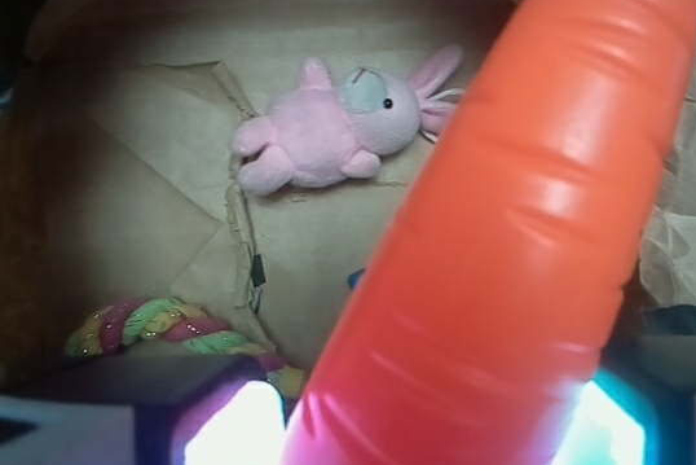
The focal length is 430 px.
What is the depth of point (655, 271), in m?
0.12
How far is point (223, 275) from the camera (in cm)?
19.3
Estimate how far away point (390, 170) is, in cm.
19.9
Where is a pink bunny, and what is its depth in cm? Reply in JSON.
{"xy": [324, 135], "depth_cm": 17.4}
